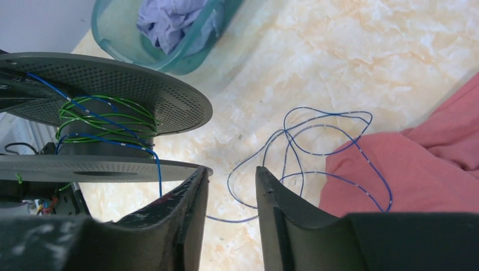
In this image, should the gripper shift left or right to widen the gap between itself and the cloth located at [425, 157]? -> left
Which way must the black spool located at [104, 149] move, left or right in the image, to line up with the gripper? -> right
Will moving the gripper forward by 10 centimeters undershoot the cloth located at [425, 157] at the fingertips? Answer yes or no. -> no
